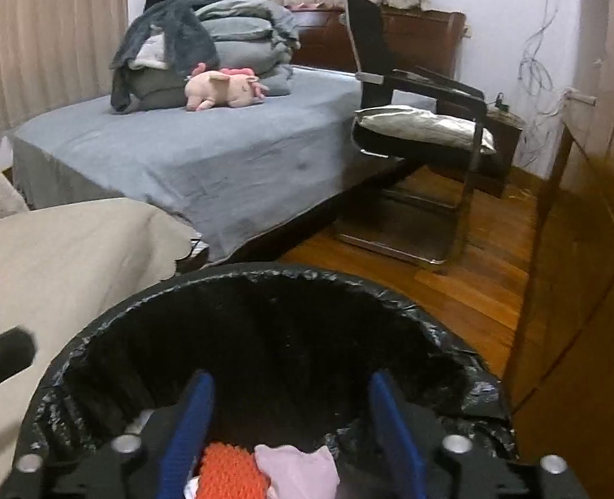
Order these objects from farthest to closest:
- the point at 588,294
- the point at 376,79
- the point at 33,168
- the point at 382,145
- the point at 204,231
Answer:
the point at 33,168, the point at 382,145, the point at 376,79, the point at 204,231, the point at 588,294

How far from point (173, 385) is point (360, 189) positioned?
1.291m

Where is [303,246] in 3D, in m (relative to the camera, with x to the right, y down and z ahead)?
(-0.013, -0.011, 1.258)

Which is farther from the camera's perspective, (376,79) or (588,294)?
(376,79)

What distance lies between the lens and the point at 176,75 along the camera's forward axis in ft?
4.041

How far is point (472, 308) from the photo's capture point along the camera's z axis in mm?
1039

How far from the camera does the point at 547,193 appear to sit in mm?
1474

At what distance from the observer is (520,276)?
1.207 m

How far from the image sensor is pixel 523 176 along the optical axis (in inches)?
74.37

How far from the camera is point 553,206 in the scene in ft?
3.850

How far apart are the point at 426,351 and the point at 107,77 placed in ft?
9.469

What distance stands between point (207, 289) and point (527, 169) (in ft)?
7.345

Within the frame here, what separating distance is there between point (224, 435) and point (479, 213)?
5.483ft

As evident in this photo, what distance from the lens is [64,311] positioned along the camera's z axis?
275 mm

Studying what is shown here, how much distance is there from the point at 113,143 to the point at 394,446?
40.32 inches

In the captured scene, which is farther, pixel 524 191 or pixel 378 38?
pixel 524 191

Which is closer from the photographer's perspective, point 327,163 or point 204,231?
point 204,231

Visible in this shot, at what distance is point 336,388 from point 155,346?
172 mm

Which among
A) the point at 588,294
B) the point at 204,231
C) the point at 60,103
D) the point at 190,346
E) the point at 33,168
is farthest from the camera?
the point at 60,103

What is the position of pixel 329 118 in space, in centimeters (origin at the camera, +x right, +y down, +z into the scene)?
(8.2, -45.9, 114.9)

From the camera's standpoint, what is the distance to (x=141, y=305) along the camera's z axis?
0.267 metres

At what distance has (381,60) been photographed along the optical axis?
1115 mm

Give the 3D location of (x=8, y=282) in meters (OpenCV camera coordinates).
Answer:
(-0.359, 0.026, 0.302)
